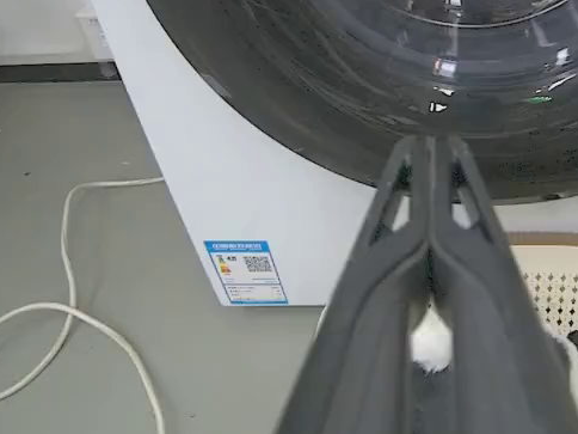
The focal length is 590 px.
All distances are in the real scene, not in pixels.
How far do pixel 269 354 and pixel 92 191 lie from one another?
1.473 ft

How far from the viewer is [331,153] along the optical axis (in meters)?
0.474

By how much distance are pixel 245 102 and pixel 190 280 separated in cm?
40.7

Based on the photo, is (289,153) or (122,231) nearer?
(289,153)

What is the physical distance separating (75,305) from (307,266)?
34.4cm

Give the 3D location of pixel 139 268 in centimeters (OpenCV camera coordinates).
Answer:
(-18.9, 6.3, 86.1)

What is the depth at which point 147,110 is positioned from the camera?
1.777 ft

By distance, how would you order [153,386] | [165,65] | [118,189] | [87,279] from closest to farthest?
[165,65] < [153,386] < [87,279] < [118,189]

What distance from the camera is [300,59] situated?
0.436 m

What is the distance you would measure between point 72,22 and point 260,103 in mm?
863

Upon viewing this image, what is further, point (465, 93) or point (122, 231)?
point (122, 231)

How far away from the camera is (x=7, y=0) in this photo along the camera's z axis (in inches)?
46.39

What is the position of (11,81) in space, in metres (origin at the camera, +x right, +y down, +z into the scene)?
(-0.558, -0.283, 1.334)

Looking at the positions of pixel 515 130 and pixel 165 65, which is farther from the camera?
pixel 165 65

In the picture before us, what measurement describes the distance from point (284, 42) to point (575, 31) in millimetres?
228

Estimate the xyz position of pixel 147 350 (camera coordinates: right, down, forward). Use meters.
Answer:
(-0.154, 0.149, 0.761)

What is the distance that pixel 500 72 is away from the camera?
0.441m

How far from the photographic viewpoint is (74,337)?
80.5 cm

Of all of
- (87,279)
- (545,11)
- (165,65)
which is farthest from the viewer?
(87,279)

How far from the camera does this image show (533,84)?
418 mm

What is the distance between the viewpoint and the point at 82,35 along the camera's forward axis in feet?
3.933

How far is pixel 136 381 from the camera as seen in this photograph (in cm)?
73.6

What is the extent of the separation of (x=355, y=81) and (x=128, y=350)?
464mm
